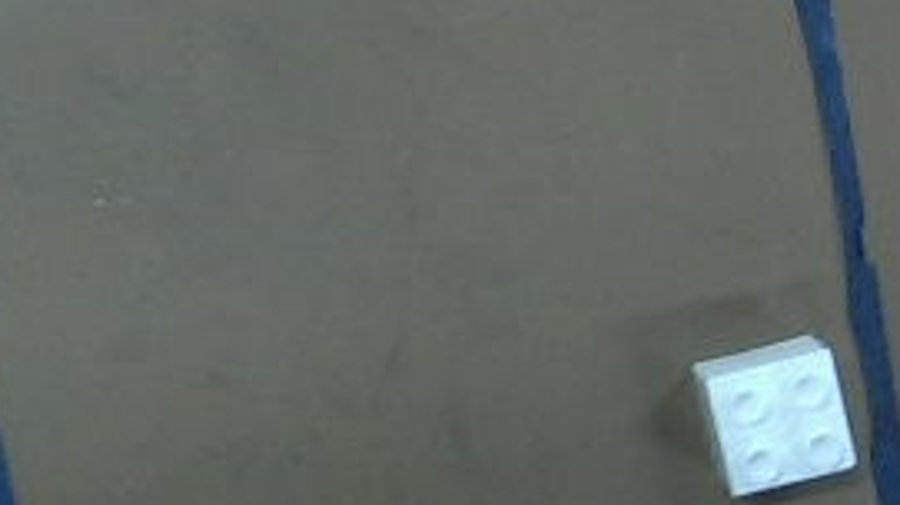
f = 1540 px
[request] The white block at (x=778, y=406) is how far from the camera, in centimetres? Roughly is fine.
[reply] 39 centimetres.
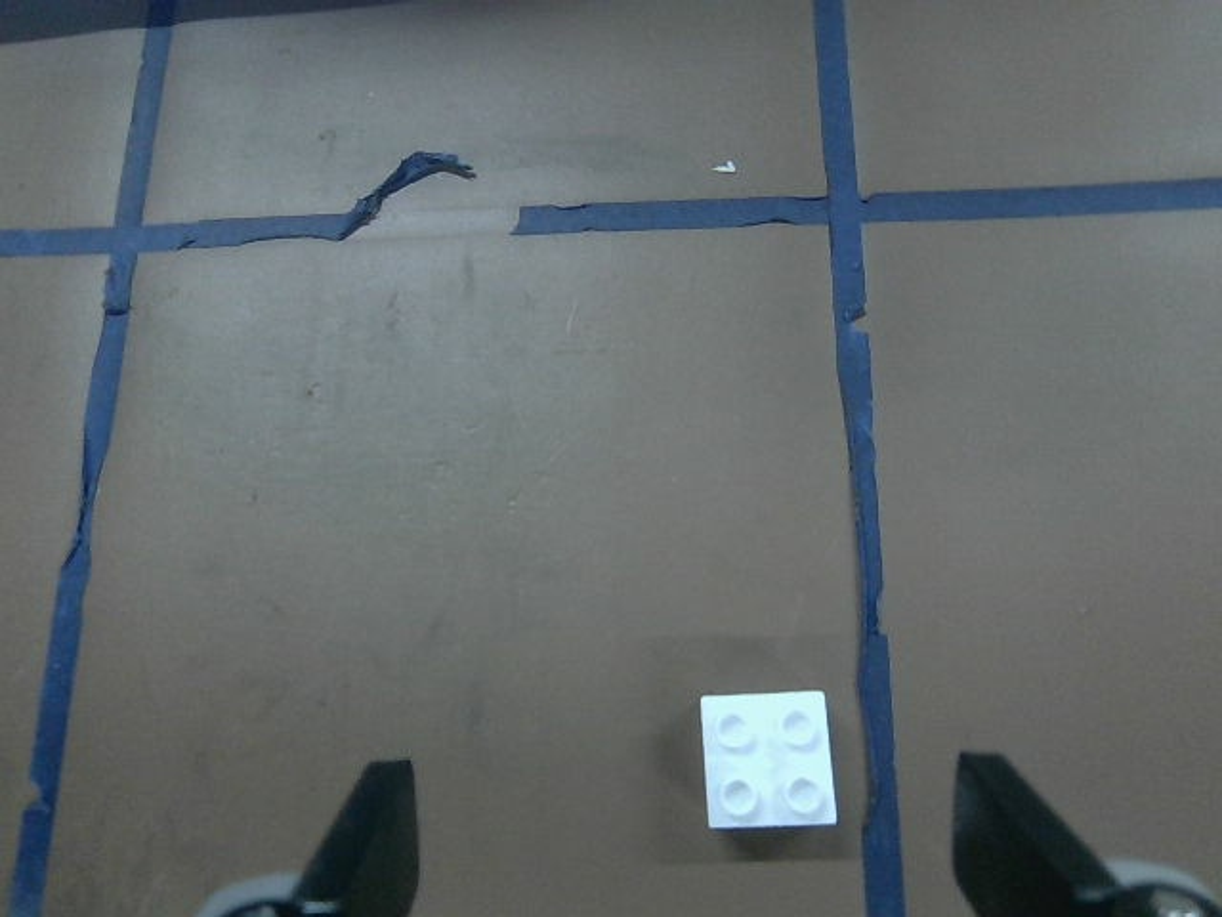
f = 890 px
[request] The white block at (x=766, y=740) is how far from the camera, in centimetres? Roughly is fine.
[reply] 22 centimetres.
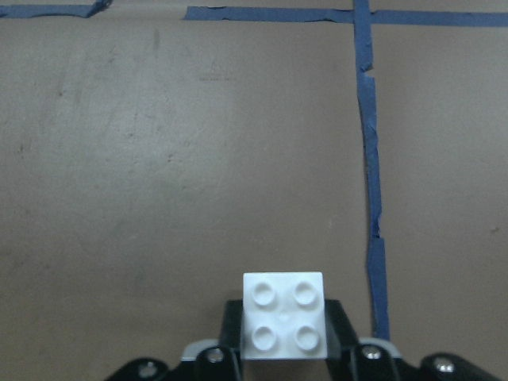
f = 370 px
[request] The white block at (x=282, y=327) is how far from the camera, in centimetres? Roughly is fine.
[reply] 14 centimetres.
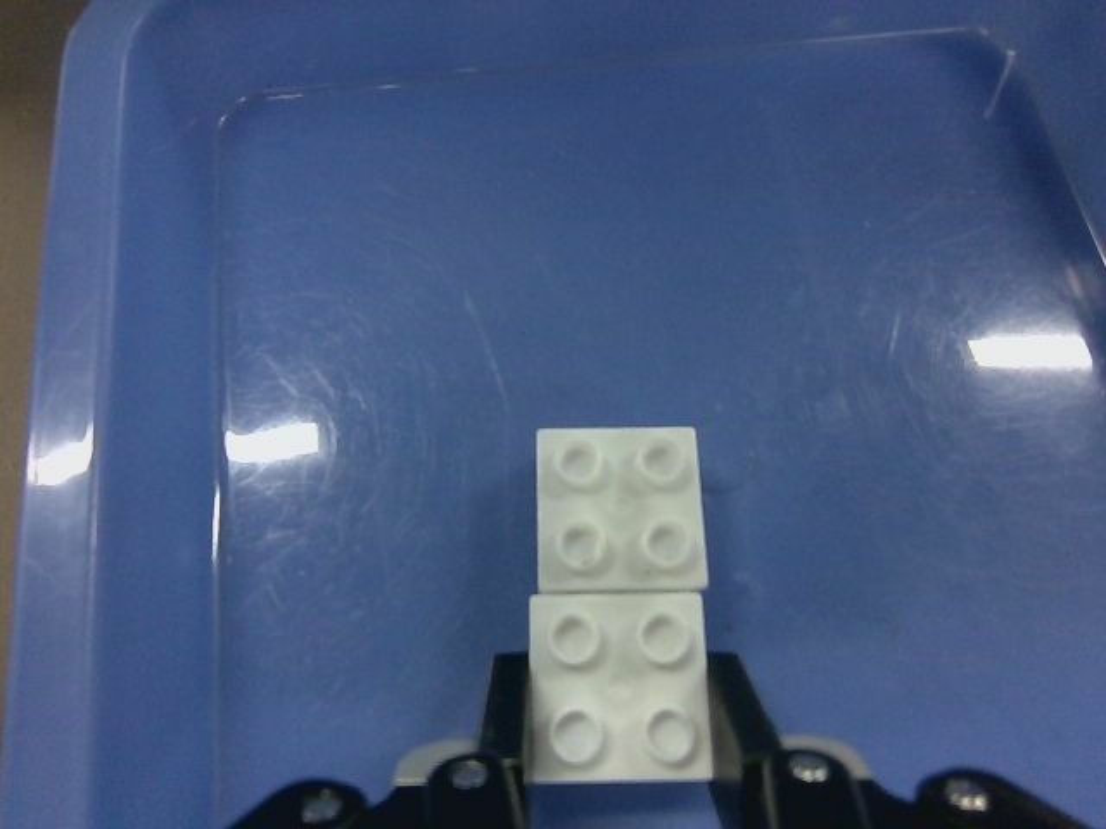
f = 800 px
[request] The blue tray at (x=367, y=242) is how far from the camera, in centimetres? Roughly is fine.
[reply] 20 centimetres.
